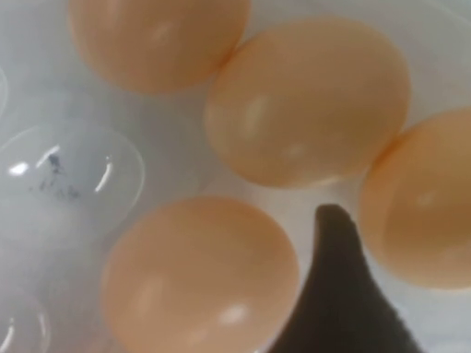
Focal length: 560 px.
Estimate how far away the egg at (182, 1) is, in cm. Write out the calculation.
Physical span ≈ 4.8 cm
Opposite edges: (69, 1), (249, 1)
Apparent span = 249 - 69 = 180 px
Depth = focal length × physical span / apparent span = 560 × 4.8 / 180 = 14.9 cm
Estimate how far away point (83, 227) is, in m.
0.177
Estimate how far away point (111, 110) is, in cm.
17.5
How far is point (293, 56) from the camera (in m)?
0.137
